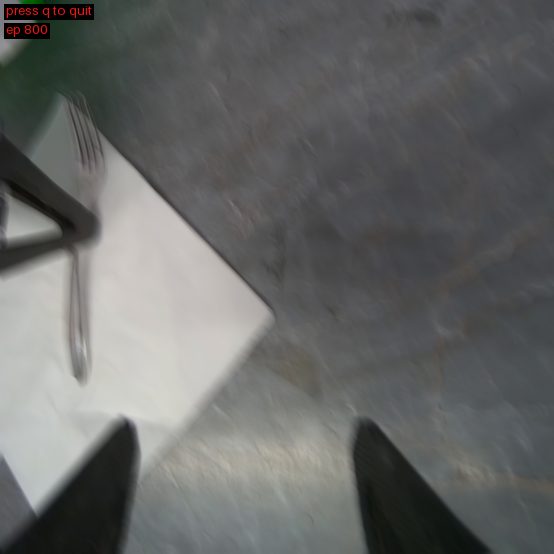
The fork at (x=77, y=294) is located 167 millimetres from the end effector's fingertips.
